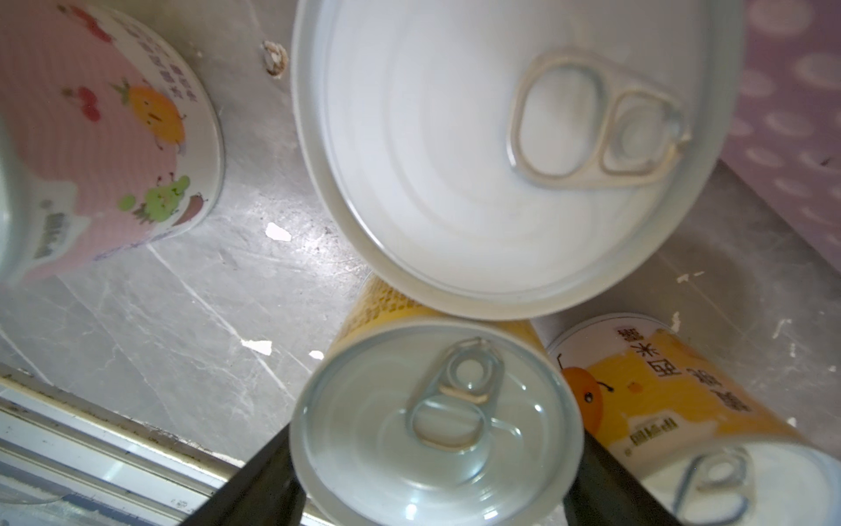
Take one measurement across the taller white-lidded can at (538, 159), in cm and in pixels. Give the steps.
True span ≈ 7.6 cm
Edge pixels: (305, 159), (715, 159)
Span in pixels = 715 - 305 = 410 px
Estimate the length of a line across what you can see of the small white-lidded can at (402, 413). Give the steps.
True span ≈ 7.3 cm
Edge pixels: (306, 386), (578, 464)
Span in pixels = sqrt((578 - 306)^2 + (464 - 386)^2) = 283 px
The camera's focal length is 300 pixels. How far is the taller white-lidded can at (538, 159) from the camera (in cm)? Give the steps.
Depth = focal length * true span / span in pixels = 300 * 7.6 / 410 = 5.6 cm
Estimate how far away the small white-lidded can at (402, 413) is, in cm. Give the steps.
Depth = focal length * true span / span in pixels = 300 * 7.3 / 283 = 7.7 cm
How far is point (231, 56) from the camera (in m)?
0.10
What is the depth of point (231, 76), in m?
0.10
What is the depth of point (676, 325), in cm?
13.4
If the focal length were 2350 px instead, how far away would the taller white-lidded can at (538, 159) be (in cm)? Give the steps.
Depth = focal length * true span / span in pixels = 2350 * 7.6 / 410 = 43.6 cm
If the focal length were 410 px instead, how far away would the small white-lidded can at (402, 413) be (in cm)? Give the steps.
Depth = focal length * true span / span in pixels = 410 * 7.3 / 283 = 10.6 cm
